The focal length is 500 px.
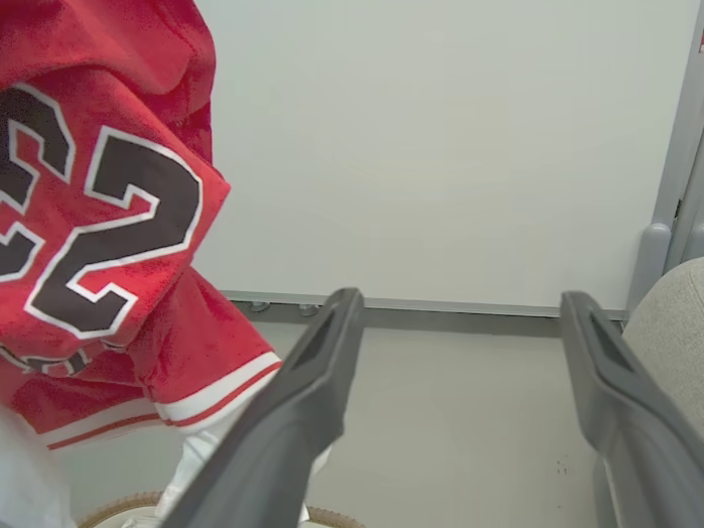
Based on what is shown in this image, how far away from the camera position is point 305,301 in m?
0.909

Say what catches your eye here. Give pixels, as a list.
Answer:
- hanging jersey (52,153)

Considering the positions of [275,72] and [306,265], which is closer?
[275,72]

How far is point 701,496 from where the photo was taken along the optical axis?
0.053 metres

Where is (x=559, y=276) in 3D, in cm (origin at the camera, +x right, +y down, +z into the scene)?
(32.8, 1.7, 74.6)

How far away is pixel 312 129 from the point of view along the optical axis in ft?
2.446

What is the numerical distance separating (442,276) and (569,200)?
23.5cm

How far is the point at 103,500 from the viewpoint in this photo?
0.691 m

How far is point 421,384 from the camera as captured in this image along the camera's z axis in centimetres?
79.0

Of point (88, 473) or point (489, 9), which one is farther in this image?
point (88, 473)

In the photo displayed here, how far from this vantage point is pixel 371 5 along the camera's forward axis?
0.640 m

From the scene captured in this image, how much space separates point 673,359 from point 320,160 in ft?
1.829

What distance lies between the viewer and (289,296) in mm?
916

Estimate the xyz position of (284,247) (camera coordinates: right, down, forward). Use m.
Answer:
(-0.108, -0.028, 0.862)

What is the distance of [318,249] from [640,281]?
1.696 feet

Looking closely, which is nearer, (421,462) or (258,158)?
(421,462)

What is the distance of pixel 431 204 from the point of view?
74.9cm

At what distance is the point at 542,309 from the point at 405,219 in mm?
273
